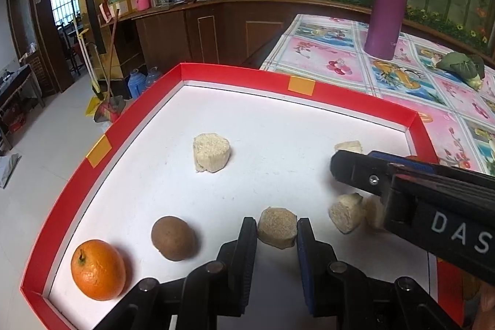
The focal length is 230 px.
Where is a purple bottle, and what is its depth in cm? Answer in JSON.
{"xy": [388, 6], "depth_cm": 27.7}
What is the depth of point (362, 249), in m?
0.12
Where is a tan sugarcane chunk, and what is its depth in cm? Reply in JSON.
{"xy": [277, 227], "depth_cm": 11.3}
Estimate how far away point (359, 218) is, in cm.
12.1
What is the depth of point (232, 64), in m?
1.34
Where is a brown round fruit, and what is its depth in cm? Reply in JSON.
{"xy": [173, 238], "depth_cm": 9.9}
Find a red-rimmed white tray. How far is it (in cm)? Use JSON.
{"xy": [106, 152], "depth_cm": 13.5}
